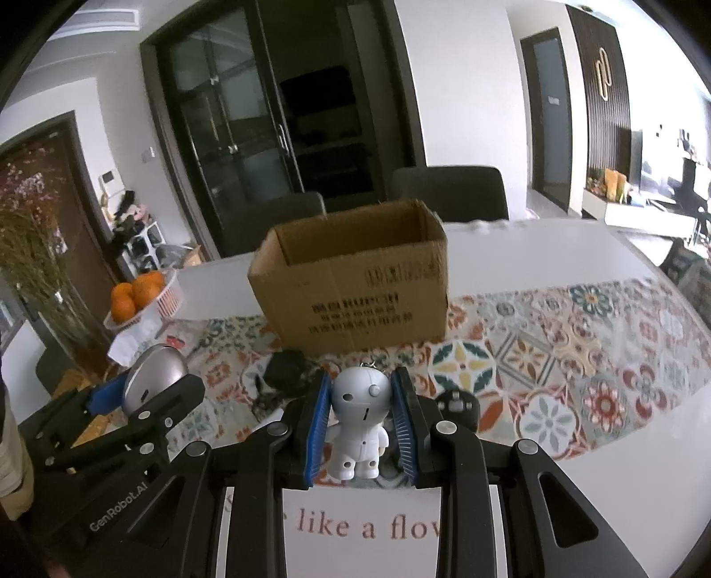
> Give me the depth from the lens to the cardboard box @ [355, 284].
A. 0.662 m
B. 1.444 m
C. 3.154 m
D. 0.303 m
D
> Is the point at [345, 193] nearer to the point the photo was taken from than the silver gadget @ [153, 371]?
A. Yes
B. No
B
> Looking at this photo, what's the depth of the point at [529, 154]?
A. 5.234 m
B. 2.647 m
B
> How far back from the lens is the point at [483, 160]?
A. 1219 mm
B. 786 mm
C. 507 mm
A
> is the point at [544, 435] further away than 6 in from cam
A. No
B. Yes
B
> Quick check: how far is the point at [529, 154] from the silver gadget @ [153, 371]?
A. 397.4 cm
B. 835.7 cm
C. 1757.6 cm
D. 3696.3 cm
A
